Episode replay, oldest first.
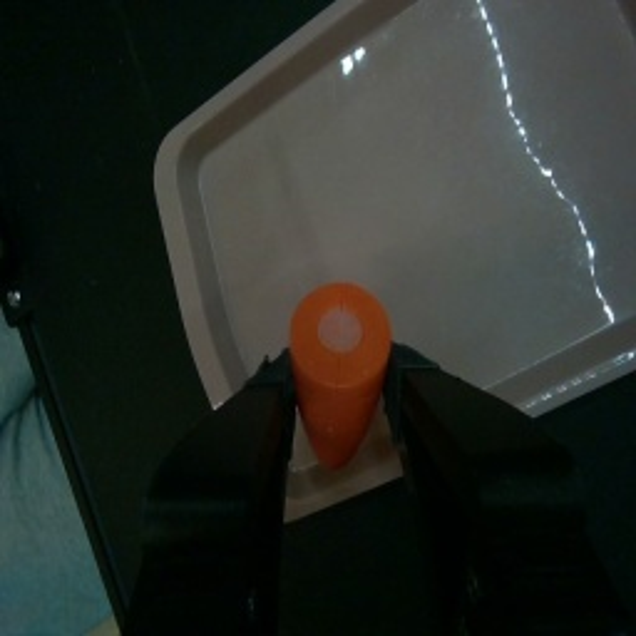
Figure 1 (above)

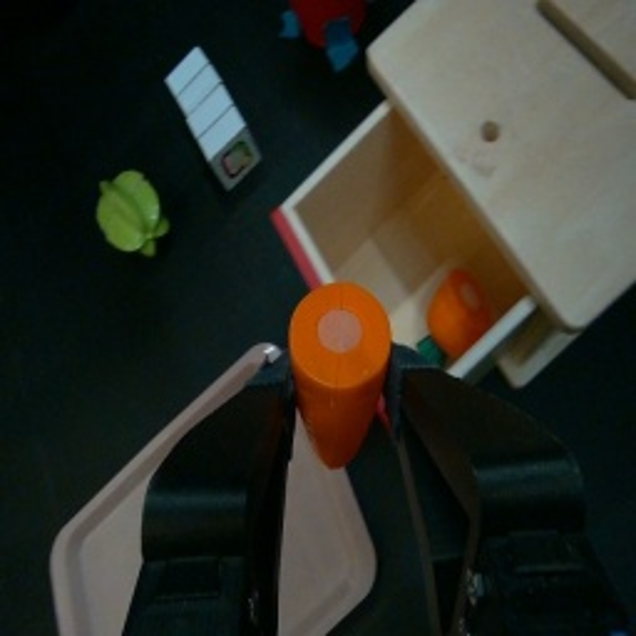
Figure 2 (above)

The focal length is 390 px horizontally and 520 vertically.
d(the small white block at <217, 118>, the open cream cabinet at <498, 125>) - 224 mm
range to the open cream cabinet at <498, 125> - 183 mm
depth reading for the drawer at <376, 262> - 289 mm
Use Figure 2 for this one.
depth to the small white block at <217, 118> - 320 mm
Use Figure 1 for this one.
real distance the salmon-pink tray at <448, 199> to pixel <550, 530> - 110 mm
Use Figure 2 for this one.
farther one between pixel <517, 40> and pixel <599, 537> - pixel <599, 537>
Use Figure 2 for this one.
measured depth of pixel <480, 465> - 73 mm
